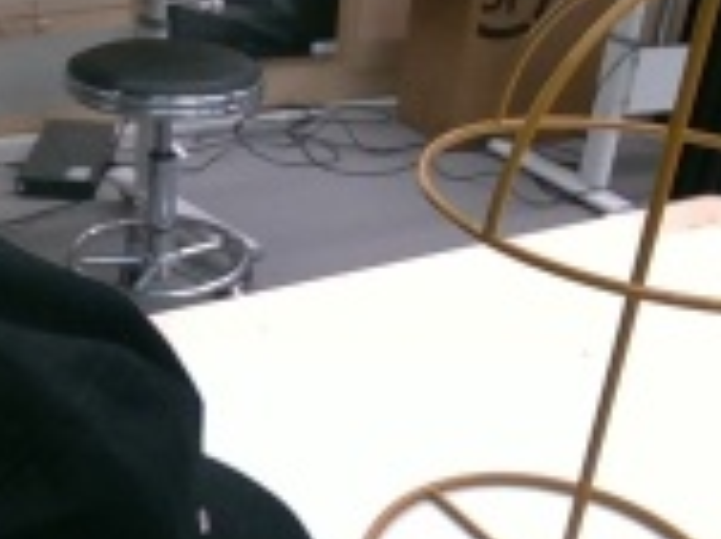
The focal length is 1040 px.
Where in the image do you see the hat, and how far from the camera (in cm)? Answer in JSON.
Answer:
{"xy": [69, 522], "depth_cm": 28.0}

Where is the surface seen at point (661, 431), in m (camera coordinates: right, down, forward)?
(0.154, 0.085, 0.563)

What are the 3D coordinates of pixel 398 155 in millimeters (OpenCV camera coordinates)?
(91, -304, 2820)

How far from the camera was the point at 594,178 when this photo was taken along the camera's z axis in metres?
2.641

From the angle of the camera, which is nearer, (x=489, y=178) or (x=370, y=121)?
(x=489, y=178)

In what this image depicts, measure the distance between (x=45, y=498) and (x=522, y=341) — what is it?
402 mm

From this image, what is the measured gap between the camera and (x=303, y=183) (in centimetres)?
256.6

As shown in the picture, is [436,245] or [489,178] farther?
[489,178]

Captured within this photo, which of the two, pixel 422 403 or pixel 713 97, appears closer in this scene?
pixel 422 403

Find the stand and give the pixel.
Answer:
[642,279]

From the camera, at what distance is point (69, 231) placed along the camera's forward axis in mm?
2179

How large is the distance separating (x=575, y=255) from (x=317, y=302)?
0.718 ft

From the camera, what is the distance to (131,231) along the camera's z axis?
190.4 centimetres

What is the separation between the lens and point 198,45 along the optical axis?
175.6 centimetres

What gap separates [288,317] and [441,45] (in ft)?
7.681

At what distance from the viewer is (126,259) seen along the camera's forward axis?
74.53 inches

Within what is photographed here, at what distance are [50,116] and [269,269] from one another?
92.6cm

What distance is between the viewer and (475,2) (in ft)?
8.982

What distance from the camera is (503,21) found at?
2.801 meters
